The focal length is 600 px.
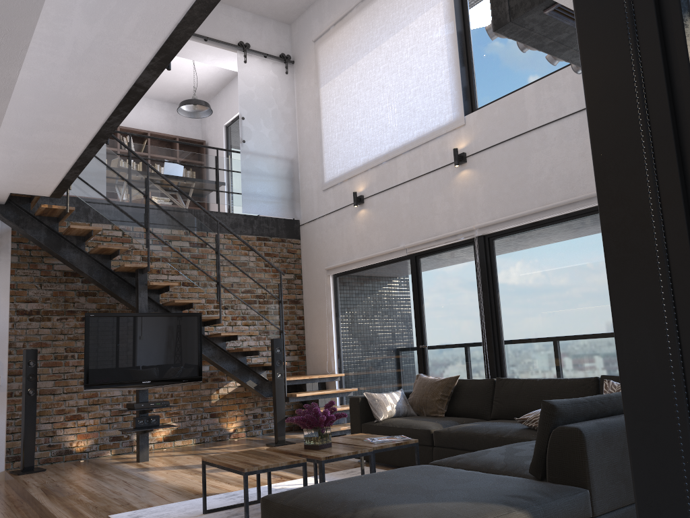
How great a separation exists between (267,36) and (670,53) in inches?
341

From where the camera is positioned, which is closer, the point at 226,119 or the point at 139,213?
the point at 139,213

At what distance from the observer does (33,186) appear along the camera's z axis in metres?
5.54

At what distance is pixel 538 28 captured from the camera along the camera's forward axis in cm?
293

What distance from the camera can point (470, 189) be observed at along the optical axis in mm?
6006

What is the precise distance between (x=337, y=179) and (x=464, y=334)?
9.52ft

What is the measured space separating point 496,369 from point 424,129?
8.86 ft

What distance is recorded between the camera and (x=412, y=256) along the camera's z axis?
266 inches

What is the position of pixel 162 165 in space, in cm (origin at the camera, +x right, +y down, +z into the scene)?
(-235, -132, 769)

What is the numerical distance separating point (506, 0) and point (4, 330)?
587cm

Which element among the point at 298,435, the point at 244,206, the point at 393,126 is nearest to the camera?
the point at 393,126

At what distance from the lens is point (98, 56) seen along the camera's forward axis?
10.9 feet

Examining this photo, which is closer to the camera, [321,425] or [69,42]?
[69,42]

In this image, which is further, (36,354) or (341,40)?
(341,40)

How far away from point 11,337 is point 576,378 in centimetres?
557

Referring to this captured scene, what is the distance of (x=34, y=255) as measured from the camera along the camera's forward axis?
656 centimetres

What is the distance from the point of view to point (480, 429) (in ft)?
14.1

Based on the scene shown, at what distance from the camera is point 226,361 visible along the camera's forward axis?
7181mm

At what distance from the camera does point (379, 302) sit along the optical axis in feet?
23.7

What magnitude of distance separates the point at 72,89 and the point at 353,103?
4.49m

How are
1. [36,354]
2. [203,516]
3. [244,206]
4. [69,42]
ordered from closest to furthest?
[69,42]
[203,516]
[36,354]
[244,206]

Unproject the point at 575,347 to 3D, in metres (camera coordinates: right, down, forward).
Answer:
(1.96, 0.67, 5.08)

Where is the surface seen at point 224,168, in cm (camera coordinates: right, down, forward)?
(-166, -136, 820)
